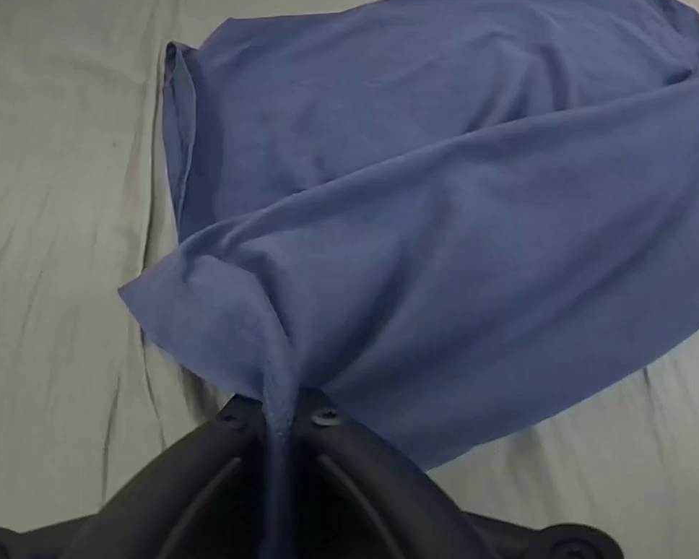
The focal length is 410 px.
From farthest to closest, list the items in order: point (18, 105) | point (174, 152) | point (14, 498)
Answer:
1. point (18, 105)
2. point (174, 152)
3. point (14, 498)

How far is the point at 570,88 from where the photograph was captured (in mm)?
242

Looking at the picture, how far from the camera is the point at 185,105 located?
0.775 feet

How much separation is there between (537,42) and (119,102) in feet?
1.084

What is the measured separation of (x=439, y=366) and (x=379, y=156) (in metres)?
0.116

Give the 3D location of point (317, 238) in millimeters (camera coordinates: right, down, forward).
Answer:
(-14, -18, 181)

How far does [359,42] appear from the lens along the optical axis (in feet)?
0.890

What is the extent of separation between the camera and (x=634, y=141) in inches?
8.31

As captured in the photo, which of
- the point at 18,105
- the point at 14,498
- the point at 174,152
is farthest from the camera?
the point at 18,105

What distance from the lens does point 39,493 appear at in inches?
5.54

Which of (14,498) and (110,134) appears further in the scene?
(110,134)

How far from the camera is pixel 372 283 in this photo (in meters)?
0.171

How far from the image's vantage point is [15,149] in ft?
0.782

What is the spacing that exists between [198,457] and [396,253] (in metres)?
0.126

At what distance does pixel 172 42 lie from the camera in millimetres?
270

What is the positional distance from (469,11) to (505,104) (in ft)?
0.419

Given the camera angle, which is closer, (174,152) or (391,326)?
(391,326)

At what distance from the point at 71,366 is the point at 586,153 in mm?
299

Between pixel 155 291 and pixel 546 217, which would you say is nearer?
pixel 155 291

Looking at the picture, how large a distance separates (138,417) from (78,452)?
0.037 metres

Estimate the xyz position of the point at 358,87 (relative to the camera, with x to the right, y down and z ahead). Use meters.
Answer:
(0.009, -0.123, 0.247)

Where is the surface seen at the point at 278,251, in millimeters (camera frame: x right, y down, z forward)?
(-30, -12, 173)

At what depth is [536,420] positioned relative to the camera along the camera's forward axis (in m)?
0.165
